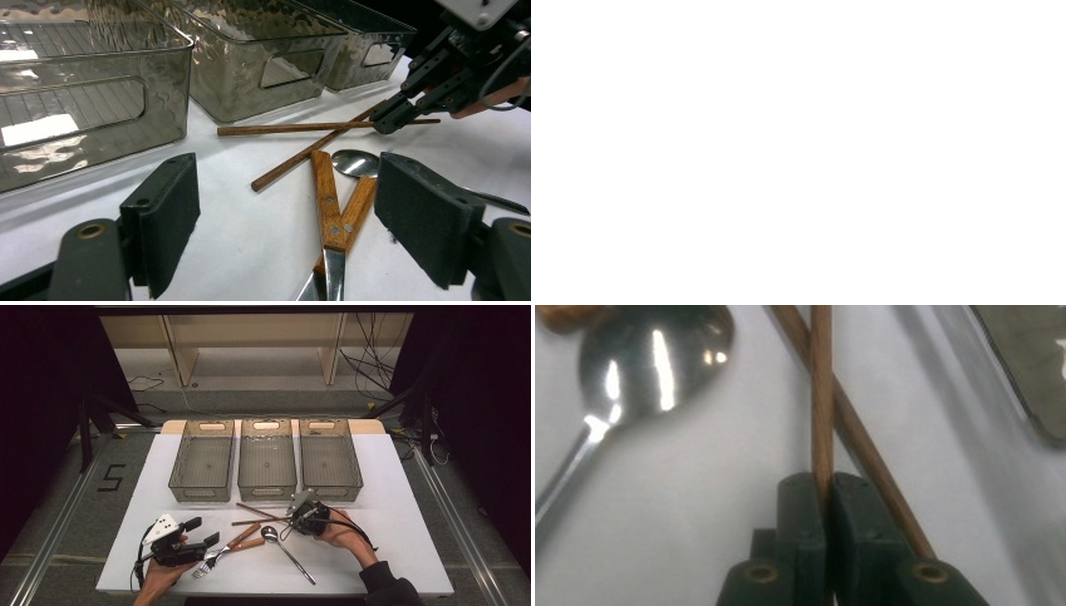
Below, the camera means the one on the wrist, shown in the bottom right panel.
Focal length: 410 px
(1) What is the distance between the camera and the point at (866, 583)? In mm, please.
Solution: 70 mm
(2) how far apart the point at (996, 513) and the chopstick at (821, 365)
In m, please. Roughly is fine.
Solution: 0.07 m
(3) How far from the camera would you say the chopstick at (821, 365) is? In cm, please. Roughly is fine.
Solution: 12 cm
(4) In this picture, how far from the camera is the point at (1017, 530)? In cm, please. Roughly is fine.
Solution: 13 cm
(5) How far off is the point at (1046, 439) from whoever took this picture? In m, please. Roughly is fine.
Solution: 0.13 m
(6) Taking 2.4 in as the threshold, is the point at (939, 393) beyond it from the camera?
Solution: yep
